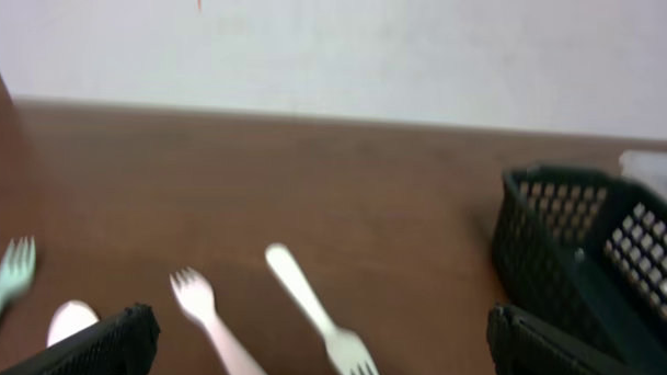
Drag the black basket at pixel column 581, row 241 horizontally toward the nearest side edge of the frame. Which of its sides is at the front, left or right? right
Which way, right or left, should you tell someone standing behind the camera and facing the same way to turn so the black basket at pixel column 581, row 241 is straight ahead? right
